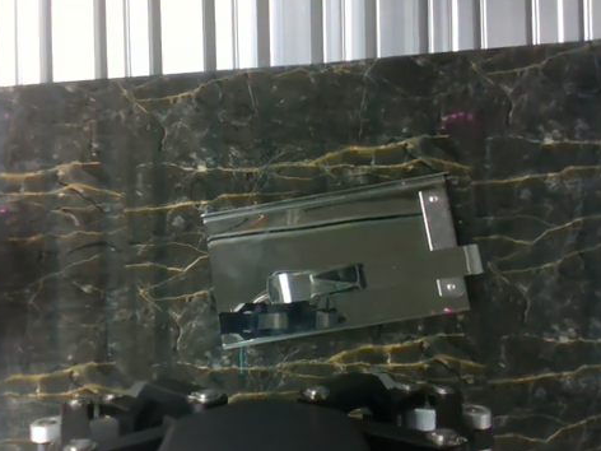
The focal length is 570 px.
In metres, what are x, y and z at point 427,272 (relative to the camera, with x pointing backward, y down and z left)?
(-0.410, 0.033, -0.089)

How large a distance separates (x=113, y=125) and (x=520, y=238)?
0.989 ft

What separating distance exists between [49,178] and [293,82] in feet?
0.62

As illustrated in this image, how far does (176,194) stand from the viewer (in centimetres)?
41.1

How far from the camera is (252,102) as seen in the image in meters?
0.41

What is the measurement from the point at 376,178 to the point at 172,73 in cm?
16.5

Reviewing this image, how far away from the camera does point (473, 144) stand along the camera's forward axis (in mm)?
417

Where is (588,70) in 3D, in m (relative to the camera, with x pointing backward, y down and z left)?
(-0.419, -0.110, -0.204)

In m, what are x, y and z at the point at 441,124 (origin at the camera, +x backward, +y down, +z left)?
(-0.416, -0.072, -0.100)

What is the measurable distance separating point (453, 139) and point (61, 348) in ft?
1.04

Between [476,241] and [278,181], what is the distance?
147 millimetres

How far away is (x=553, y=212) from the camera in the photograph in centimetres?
41.9

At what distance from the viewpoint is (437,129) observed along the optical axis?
0.42m

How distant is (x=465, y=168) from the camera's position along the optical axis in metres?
0.42

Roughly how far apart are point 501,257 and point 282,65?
0.682 ft

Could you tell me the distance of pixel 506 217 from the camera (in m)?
0.42

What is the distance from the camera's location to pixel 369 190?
0.41 metres

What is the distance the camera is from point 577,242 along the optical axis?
0.42 m
